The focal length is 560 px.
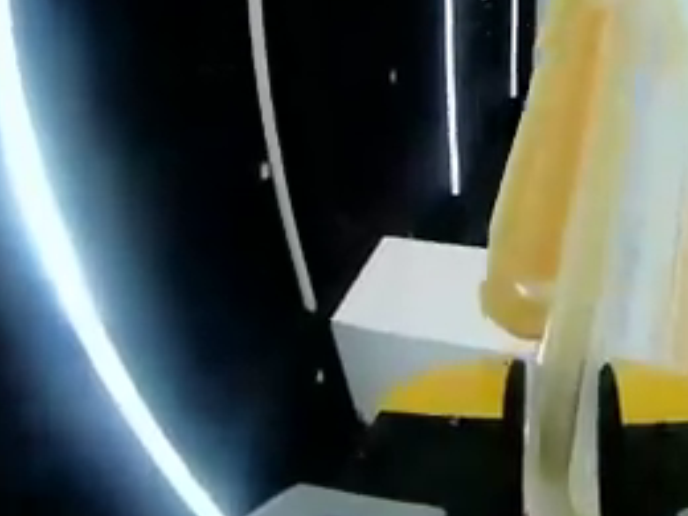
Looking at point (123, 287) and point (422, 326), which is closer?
point (123, 287)

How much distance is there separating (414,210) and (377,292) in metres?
1.105

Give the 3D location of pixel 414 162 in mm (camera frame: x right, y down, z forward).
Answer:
(614, -830, 4817)

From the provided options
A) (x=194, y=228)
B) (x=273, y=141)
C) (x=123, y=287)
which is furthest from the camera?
(x=273, y=141)

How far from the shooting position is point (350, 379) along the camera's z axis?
423.1cm

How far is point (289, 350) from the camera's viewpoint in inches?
146.46

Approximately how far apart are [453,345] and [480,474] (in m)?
3.610

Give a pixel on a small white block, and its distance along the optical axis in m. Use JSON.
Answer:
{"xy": [411, 318], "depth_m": 3.865}

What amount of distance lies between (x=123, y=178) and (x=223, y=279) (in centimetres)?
86.7

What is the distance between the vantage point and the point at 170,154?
2.704 metres

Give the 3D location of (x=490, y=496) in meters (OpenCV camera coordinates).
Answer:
(0.017, 0.034, 0.073)

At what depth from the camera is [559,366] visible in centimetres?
11.7

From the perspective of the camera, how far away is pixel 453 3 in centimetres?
475.9

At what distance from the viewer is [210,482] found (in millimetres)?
3122

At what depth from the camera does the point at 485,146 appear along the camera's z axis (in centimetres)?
597.3

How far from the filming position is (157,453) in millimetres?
2397

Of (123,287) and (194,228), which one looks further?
(194,228)

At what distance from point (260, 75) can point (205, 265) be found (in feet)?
3.551
